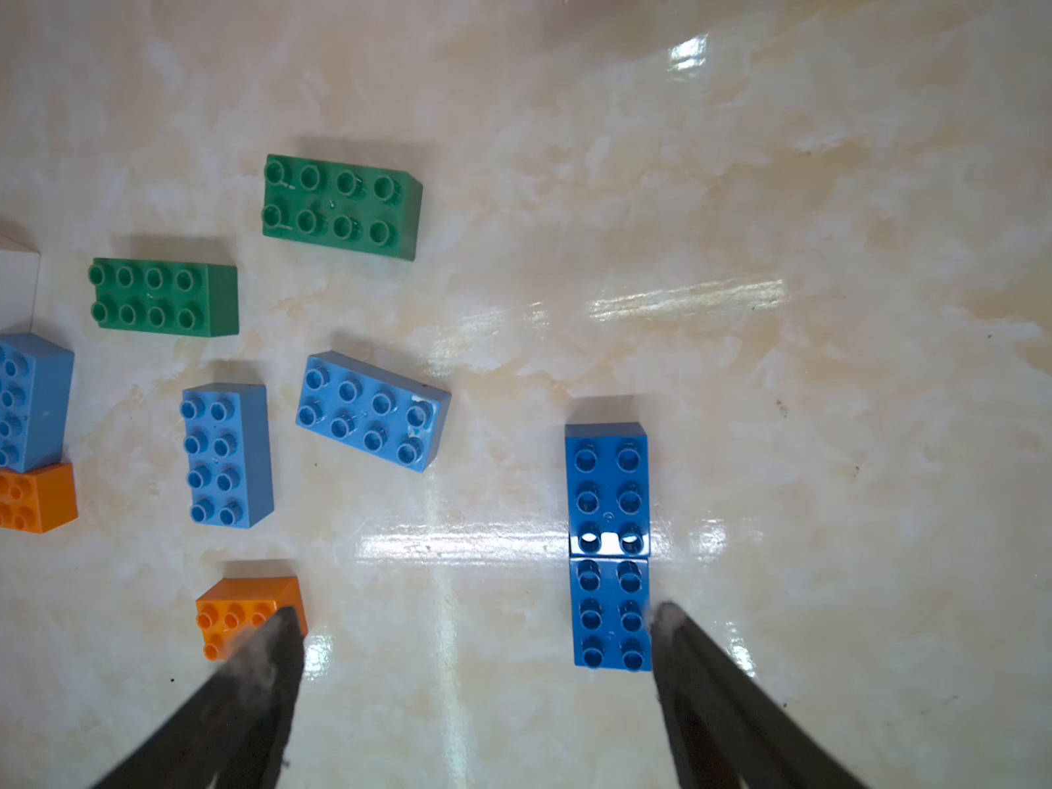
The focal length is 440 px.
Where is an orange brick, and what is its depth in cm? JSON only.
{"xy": [240, 605], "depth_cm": 22.5}
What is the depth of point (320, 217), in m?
0.187
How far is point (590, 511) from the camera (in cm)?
17.8
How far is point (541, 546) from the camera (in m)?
0.208
